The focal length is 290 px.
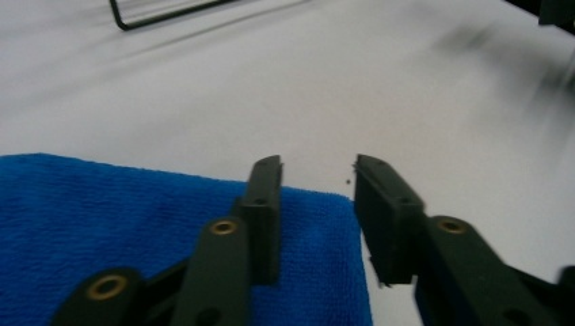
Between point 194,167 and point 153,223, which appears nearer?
point 153,223

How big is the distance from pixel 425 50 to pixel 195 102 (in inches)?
8.57

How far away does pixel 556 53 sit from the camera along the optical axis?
328 mm

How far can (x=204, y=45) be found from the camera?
208 mm

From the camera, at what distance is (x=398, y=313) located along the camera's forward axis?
12.8 cm

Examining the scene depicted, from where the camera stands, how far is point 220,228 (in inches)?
2.71

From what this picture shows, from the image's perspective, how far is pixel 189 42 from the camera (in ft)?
0.676

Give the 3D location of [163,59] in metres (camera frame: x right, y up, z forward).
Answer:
(-0.081, 0.068, 0.191)

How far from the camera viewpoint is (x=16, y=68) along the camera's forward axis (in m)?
0.162

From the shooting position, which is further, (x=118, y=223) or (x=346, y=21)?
(x=346, y=21)

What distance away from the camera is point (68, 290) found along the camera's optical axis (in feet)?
0.269

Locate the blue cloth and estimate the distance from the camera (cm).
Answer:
(102, 224), 9.2 cm

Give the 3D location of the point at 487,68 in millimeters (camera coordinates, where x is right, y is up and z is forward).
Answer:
(191, 89, 276)

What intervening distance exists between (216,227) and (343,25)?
254 mm

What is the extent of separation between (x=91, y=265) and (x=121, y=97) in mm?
110

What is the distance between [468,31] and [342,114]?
0.230 metres

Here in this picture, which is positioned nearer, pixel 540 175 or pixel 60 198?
pixel 60 198

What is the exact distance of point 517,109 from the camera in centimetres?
24.5
